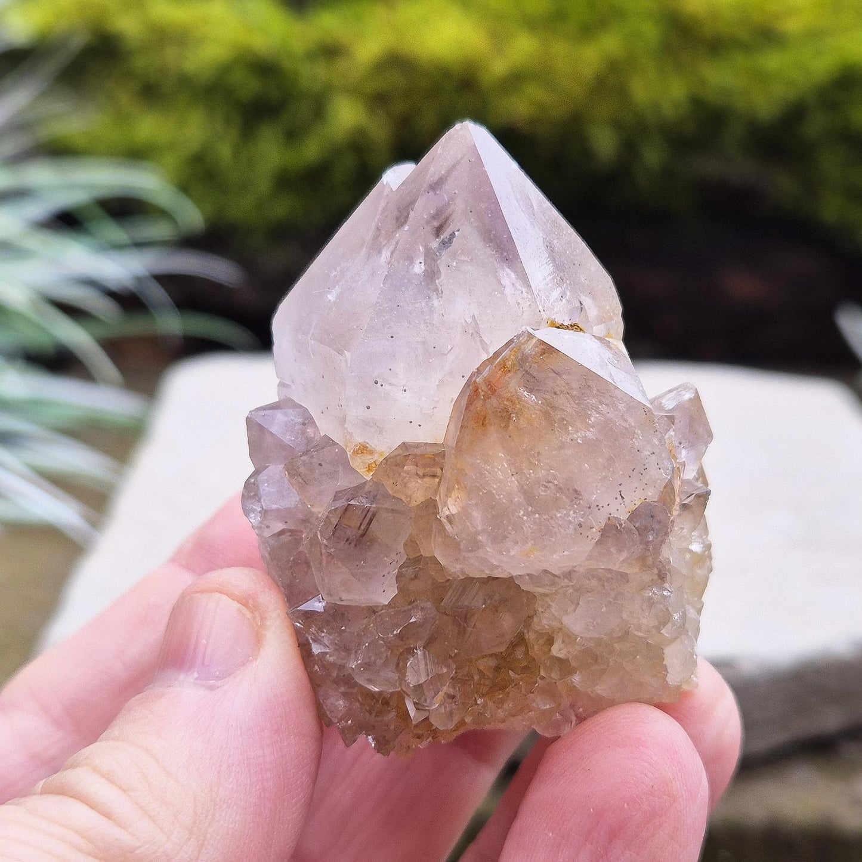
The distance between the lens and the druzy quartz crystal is 150 millimeters.
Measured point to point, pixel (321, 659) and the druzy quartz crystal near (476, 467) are 30 millimeters apart.
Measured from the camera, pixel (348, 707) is 162 millimeters away.
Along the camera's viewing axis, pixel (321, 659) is 161 millimeters out.
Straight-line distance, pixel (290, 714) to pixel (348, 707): 8 millimeters.
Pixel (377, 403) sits 156 millimeters from the camera.
